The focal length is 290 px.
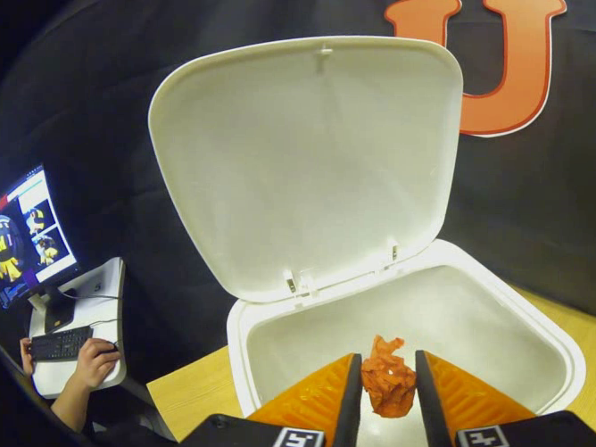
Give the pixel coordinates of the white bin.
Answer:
[531,328]

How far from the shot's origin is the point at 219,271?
197mm

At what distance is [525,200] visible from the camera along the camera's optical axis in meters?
0.318

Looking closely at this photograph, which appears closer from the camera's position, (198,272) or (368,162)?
(368,162)

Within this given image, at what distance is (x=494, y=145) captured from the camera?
1.078ft

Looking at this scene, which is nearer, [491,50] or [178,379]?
[491,50]

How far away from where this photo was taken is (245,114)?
0.495 ft

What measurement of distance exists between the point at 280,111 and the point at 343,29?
527 mm

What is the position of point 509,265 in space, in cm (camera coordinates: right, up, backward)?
(36.4, -8.6, -39.4)

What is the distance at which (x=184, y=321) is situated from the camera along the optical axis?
3.014 feet

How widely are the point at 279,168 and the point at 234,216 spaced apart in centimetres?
4.5

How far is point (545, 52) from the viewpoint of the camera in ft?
0.650

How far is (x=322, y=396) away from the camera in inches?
3.71

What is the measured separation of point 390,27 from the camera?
1.299ft

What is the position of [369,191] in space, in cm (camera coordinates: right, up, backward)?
(5.0, 2.6, -19.4)

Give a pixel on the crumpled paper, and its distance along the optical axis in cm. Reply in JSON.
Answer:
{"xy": [388, 382], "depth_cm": 10.7}

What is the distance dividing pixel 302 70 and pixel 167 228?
0.723m

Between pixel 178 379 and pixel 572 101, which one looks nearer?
pixel 572 101

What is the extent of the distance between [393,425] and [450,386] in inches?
13.58
